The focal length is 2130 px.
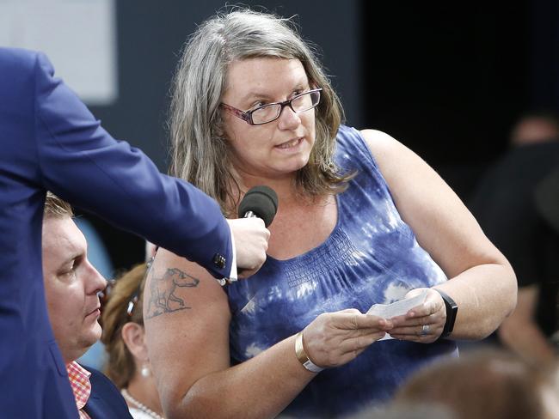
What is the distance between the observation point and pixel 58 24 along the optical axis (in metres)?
9.57

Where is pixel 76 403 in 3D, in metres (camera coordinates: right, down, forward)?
(-0.42, 0.40, 4.45)

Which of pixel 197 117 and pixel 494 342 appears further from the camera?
pixel 494 342

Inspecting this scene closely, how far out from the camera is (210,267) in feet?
13.2

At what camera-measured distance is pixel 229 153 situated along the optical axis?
5047mm

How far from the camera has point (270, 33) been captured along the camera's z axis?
4937 mm

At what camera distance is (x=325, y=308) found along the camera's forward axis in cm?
480

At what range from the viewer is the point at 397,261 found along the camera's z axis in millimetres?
4930

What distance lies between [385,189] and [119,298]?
1451 millimetres

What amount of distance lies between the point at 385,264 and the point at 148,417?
1234 millimetres

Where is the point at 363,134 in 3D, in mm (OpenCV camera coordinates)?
(209, -188, 5312)

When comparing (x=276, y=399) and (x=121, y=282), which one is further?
(x=121, y=282)

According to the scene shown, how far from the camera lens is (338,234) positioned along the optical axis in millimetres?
4973

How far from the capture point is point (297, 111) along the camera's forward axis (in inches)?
193

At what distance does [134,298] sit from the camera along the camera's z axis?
621cm

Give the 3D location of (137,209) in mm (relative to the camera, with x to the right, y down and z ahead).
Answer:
(-252, 1, 3777)

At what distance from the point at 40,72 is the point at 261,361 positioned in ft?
4.03

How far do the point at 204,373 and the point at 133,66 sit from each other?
515 cm

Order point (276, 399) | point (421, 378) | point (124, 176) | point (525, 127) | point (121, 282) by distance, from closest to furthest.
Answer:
point (421, 378), point (124, 176), point (276, 399), point (121, 282), point (525, 127)

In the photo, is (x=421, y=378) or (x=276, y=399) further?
(x=276, y=399)

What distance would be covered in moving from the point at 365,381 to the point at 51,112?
1.46m

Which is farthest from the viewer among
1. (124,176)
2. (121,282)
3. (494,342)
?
(494,342)

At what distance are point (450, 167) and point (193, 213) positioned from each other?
7323 mm
